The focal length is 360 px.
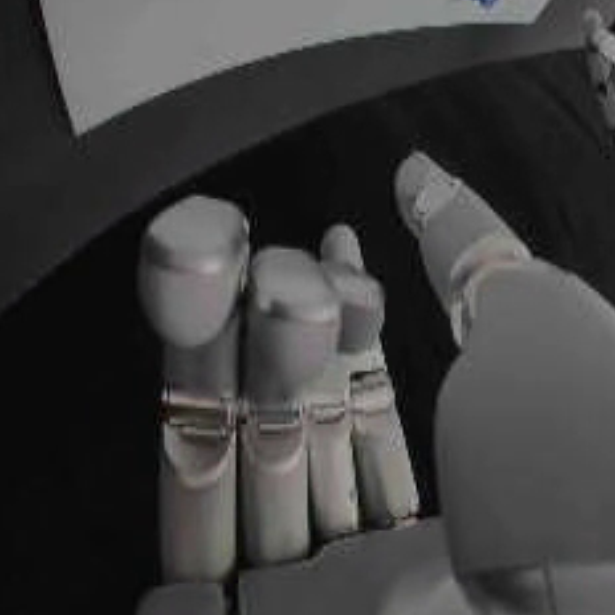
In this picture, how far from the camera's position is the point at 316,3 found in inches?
6.05

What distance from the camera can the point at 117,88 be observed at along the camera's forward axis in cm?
13.0

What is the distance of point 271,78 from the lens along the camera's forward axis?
0.191 metres

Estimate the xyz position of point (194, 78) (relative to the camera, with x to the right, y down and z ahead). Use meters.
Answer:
(-0.055, -0.081, 0.152)

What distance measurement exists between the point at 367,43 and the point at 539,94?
1.326 m

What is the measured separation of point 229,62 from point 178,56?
0.027 meters

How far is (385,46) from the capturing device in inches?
8.71

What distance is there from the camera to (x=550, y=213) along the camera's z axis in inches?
38.18

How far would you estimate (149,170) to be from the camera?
0.617 feet

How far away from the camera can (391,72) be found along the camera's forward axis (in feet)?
0.832

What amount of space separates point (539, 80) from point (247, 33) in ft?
4.834

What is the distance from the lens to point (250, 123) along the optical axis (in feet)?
0.694

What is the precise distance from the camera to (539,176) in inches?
39.25

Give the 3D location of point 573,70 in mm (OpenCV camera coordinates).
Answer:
(1139, -905, 1170)

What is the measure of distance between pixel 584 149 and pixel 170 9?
152.2cm

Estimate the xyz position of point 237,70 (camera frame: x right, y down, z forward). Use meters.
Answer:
(-0.041, -0.095, 0.172)

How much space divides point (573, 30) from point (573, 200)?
0.844 m
